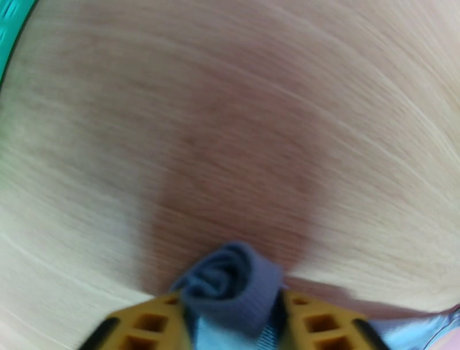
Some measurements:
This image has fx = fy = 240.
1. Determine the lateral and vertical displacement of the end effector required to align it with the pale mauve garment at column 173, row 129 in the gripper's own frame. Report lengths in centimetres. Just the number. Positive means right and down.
(-2.1, -6.5)
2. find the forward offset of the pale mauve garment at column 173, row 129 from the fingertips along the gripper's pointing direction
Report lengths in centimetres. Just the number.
1.3
